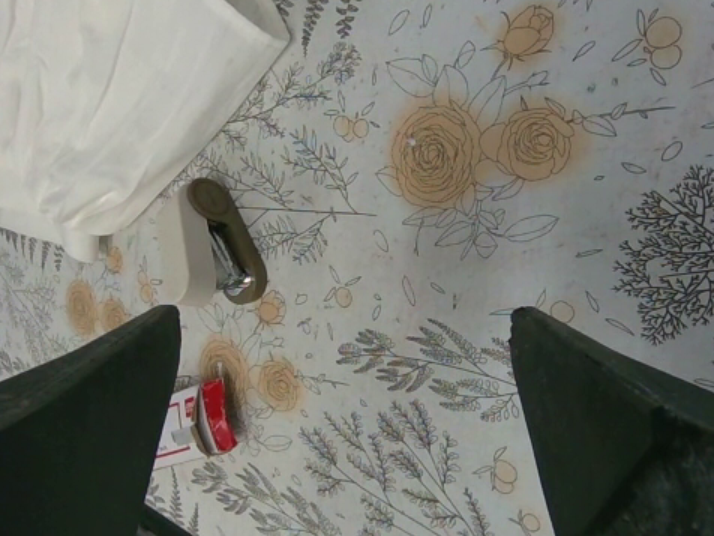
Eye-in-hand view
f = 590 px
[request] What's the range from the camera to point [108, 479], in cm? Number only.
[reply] 10.5
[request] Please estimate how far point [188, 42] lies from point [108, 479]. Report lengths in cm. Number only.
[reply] 22.3
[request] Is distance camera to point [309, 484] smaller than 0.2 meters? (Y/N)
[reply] N.
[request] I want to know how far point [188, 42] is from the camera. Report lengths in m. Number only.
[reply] 0.272
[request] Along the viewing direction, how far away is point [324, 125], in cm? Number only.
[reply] 26.4
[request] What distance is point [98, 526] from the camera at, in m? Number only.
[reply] 0.102
